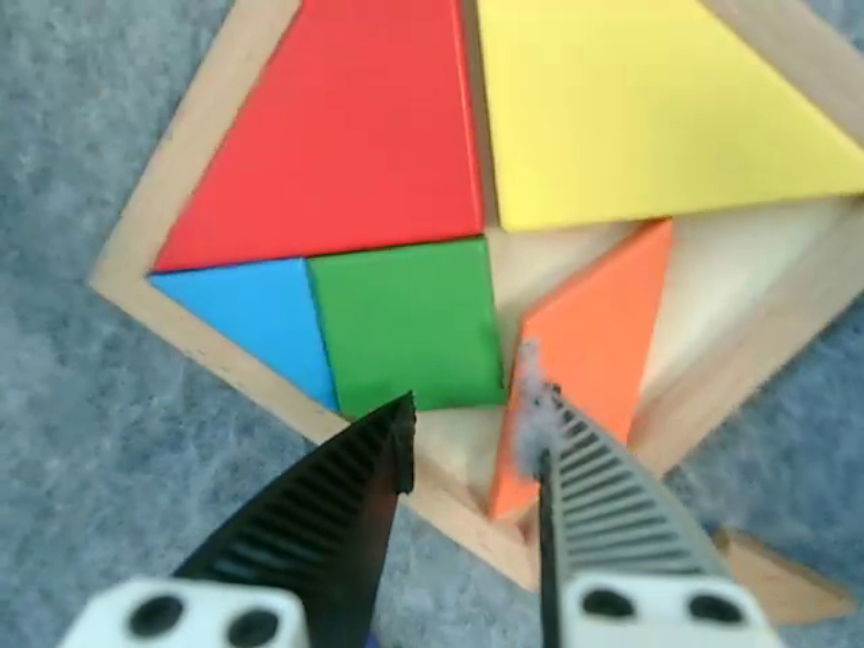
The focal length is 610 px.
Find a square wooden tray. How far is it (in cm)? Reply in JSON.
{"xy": [760, 277], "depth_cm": 11.8}
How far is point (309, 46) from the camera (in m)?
0.107
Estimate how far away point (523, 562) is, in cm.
14.0
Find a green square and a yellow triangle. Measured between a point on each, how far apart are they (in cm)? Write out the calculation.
Green square: pixel (407, 313), depth ≈ 12.0 cm
Yellow triangle: pixel (635, 111), depth ≈ 10.5 cm
Offset in the image plane ≈ 5.2 cm
Depth offset = 12.0 - 10.5 = 1.5 cm
Straight-line distance = √(offset in the image plane² + depth offset²) = √(5.2² + 1.5²) = 5.4 cm
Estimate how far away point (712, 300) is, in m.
0.121
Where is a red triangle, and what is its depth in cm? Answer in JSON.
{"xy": [346, 154], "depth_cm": 11.2}
